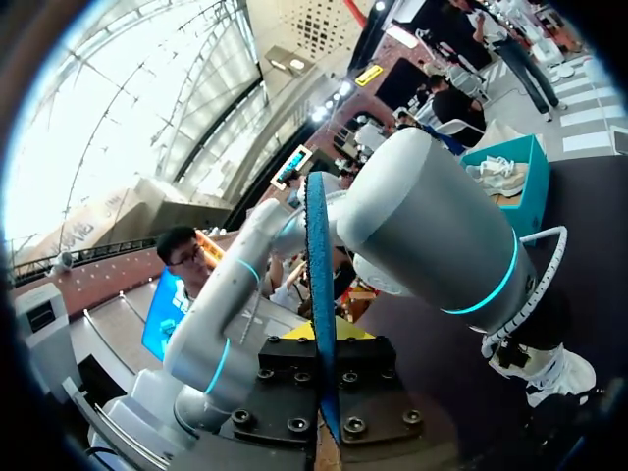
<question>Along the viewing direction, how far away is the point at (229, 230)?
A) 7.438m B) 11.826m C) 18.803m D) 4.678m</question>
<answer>A</answer>
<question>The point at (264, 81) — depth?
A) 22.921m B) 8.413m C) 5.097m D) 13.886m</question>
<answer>C</answer>
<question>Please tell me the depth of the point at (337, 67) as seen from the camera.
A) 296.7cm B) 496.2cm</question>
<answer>B</answer>
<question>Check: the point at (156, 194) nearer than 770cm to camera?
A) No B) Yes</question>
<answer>B</answer>
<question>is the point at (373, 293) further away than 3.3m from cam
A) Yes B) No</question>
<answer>B</answer>
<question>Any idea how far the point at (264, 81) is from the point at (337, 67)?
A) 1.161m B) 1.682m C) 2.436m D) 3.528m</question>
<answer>C</answer>
